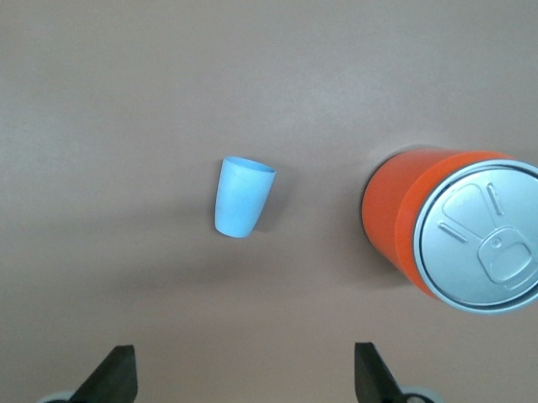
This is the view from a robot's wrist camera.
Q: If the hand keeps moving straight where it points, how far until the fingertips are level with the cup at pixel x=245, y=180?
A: 35.4cm.
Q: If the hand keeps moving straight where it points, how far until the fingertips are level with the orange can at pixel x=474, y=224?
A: 21.6cm.
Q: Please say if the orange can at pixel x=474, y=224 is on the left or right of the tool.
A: Right.
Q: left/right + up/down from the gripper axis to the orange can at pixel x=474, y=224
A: Right 22.1cm, up 2.4cm.
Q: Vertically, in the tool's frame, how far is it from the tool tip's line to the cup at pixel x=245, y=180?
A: Up 6.4cm.
